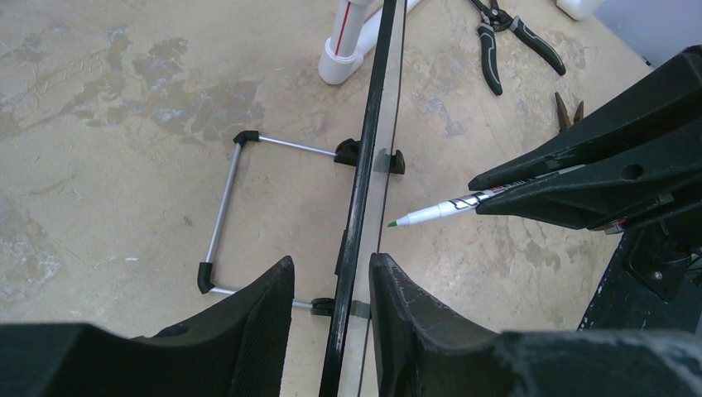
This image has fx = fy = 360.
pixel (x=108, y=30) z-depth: 34.8cm.
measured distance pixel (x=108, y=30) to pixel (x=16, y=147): 14.0cm.
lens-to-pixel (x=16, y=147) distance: 29.9cm.
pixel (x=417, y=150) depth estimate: 39.7cm.
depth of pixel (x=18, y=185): 29.1cm.
